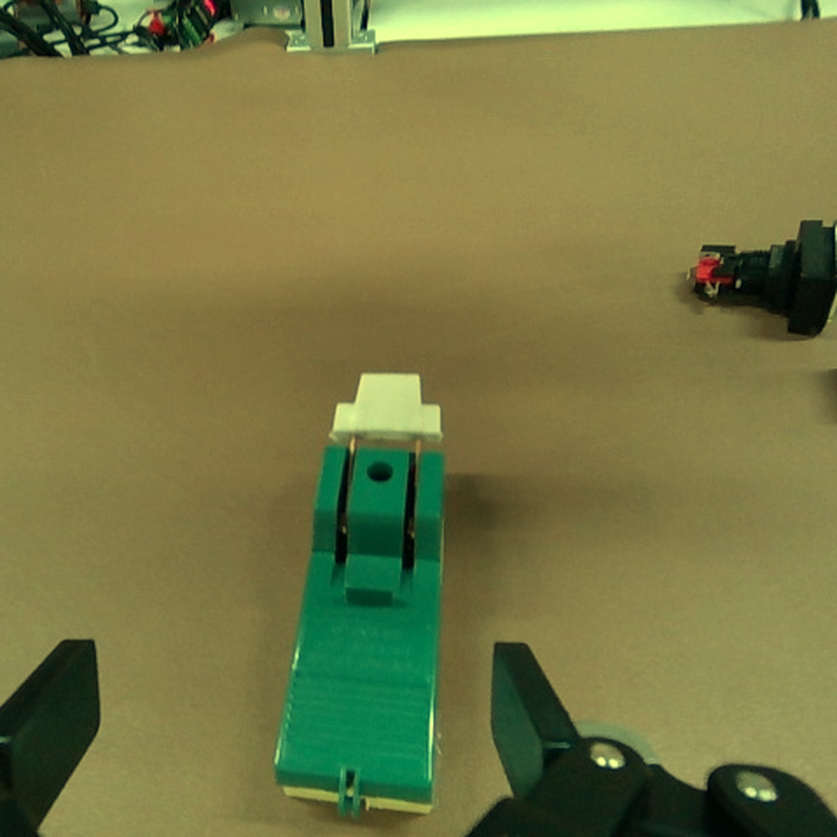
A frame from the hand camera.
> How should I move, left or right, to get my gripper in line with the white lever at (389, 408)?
Right
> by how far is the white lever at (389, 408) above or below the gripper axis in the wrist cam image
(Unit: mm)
Up: 61 mm
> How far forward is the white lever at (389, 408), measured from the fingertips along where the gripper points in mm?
82 mm
